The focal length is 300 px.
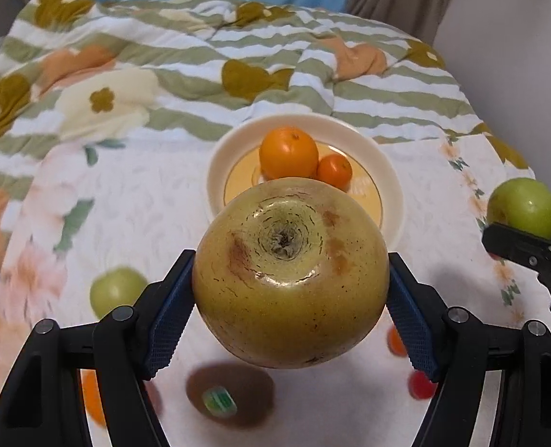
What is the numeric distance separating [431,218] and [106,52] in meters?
0.870

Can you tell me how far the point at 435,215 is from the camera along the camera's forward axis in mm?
311

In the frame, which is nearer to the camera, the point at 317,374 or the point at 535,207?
the point at 535,207

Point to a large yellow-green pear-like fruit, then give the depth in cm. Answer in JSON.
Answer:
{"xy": [292, 273], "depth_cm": 7.9}

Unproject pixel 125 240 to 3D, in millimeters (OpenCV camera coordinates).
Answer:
(-146, 20, 261)

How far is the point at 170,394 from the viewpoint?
0.202 meters

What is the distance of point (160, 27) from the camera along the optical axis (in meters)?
0.681

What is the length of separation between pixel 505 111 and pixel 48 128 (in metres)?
1.371

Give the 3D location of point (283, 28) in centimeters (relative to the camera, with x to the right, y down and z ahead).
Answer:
(2.0, -64.9, 83.4)

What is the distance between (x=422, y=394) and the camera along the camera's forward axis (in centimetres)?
20.0

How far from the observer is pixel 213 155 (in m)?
0.278

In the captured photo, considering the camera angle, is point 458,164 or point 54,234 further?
point 458,164

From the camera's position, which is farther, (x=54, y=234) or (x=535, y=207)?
(x=54, y=234)

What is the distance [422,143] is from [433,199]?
0.112m

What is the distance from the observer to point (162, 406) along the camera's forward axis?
0.641ft

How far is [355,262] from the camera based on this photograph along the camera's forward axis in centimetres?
8.2

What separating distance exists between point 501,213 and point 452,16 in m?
1.314

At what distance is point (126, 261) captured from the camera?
0.252 meters
